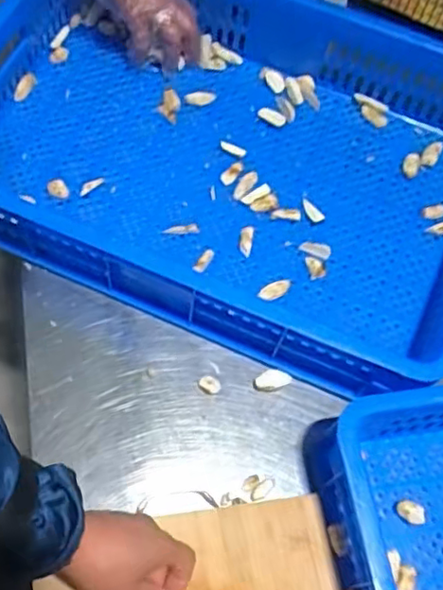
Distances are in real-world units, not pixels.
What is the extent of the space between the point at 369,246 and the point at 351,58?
234 millimetres

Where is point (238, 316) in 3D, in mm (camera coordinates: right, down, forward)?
(16, 24, 621)

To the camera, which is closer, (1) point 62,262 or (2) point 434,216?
(1) point 62,262

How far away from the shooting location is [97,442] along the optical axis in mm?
592

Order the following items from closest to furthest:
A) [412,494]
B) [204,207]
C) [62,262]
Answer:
[412,494] → [62,262] → [204,207]

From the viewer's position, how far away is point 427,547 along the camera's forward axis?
568mm

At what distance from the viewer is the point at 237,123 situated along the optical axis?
2.611 ft

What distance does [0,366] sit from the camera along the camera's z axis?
4.589 feet

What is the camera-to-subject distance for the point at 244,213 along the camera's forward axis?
0.732 metres

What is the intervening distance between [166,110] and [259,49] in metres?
0.146

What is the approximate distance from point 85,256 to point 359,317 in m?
0.302

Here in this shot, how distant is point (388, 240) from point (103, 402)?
373 millimetres

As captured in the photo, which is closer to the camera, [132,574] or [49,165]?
[132,574]

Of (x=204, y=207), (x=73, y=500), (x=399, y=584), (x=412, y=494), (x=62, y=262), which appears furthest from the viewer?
(x=204, y=207)

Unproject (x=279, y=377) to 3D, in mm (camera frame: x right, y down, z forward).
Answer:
(61, 89, 642)

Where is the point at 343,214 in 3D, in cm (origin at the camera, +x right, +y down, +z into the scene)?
(13.9, -8.9, 74.8)

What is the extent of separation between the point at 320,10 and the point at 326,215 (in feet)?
0.738

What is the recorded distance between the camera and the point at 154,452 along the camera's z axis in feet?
1.948

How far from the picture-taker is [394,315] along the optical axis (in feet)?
2.250

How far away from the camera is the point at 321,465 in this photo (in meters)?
0.588

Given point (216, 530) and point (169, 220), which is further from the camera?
point (169, 220)

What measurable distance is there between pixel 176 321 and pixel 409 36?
0.424 metres

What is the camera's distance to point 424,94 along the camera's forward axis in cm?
80.2
